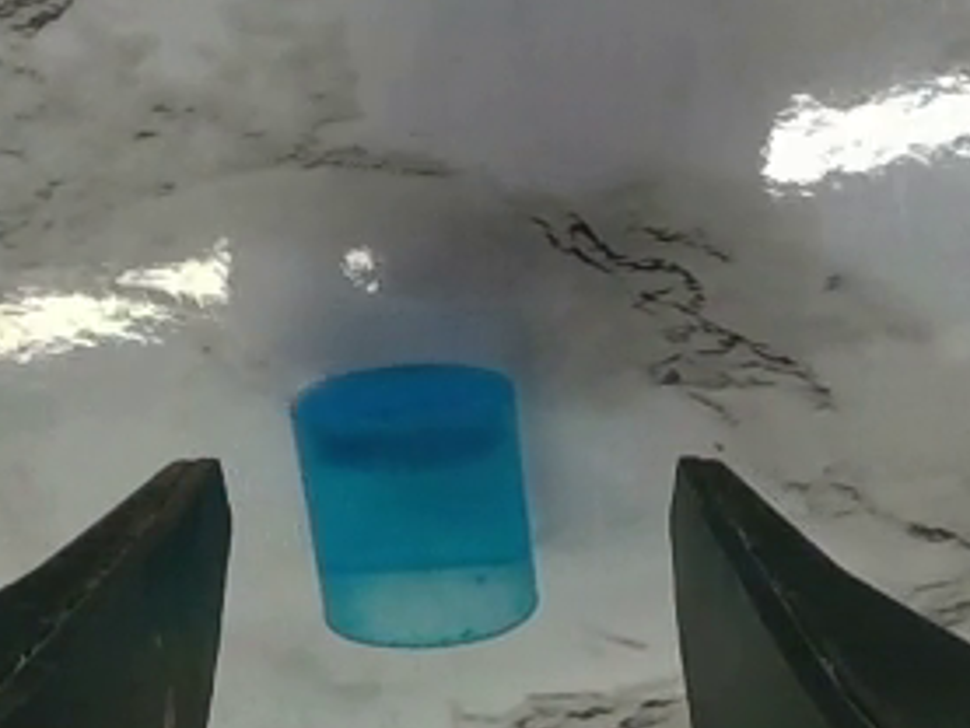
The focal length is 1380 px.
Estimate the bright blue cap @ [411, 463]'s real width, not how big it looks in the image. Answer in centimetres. 2.5 cm
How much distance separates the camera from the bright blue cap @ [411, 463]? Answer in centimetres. 15.4 cm
